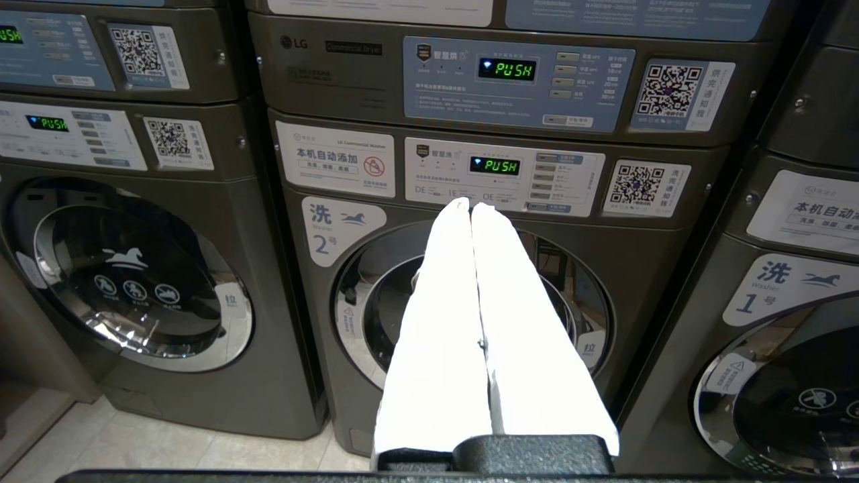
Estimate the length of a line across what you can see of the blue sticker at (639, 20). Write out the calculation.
Physical size ≈ 28.3 cm
Edge pixels: (506, 20), (762, 20)
Apparent size = 762 − 506 = 256 px
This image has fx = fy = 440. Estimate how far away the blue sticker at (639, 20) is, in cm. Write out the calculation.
Distance from the camera = focal length × physical size ÷ apparent size = 440 × 28.3 ÷ 256 = 48.6 cm
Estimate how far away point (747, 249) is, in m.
0.644
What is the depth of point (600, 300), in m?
0.762
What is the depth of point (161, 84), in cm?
65.4
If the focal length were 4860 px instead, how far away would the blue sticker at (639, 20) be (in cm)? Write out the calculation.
Distance from the camera = focal length × physical size ÷ apparent size = 4860 × 28.3 ÷ 256 = 537.3 cm
